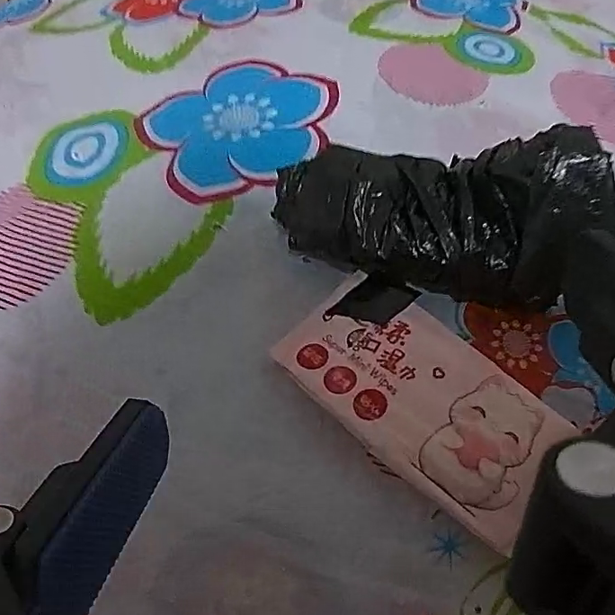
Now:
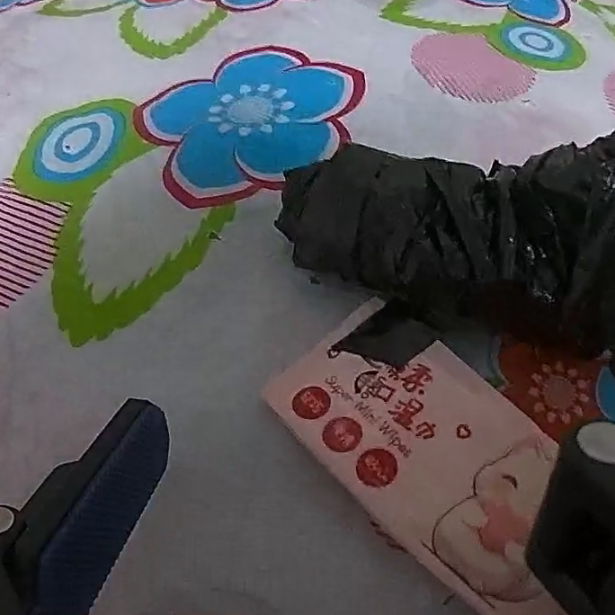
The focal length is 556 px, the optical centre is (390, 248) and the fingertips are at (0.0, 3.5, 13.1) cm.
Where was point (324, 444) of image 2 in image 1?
[326, 388]
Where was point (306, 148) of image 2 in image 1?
[291, 150]
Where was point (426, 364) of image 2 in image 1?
[405, 321]
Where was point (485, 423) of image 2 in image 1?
[456, 367]
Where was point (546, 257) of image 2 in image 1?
[499, 232]
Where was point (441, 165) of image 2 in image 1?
[409, 160]
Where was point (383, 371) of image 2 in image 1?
[370, 329]
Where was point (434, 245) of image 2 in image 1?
[407, 226]
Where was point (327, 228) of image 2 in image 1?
[316, 217]
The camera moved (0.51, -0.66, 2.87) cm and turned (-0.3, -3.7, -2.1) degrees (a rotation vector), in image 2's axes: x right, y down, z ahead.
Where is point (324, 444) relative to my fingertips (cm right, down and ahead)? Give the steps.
Same point in image 1: (326, 388)
Lens distortion: too large to triangulate
Depth ≈ 11.4 cm
Right of the camera ≈ -1.4 cm
Down from the camera ≈ 4.2 cm
Offset = (right, down, depth) − fingertips = (-1.4, 4.2, 11.4) − (0.0, 3.5, 13.1) = (-1.4, 0.7, -1.7) cm
Is that point where the fingertips would close? yes
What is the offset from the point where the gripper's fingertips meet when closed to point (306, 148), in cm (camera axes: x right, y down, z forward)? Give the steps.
Same point in image 1: (291, 150)
Lens distortion: small
Without the rotation = (291, 150) rotated by (0.3, 3.7, 2.1) degrees = (331, 145)
Parallax in x = 331 − 306 = 25 px
Pixels from centre = 331 − 390 = -59 px
Depth = (focal length × move right − pixels from centre × move ahead) ÷ parallax = (556 × 0.51 − (-59) × 2.87) ÷ 25 = (283.56 − (-169.33)) ÷ 25 = 452.89 ÷ 25 = 18.1 cm
Right of the camera = (x − centre x) × depth ÷ focal length = (306 − 390) × 18.1 ÷ 556 = -2.7 cm
Down from the camera = (y − centre y) × depth ÷ focal length = (148 − 248) × 18.1 ÷ 556 = -3.3 cm
Offset = (right, down, depth) − fingertips = (-2.7, -3.3, 18.1) − (0.0, 3.5, 13.1) = (-2.7, -6.8, 5.0) cm
Is that point where the fingertips would close? no
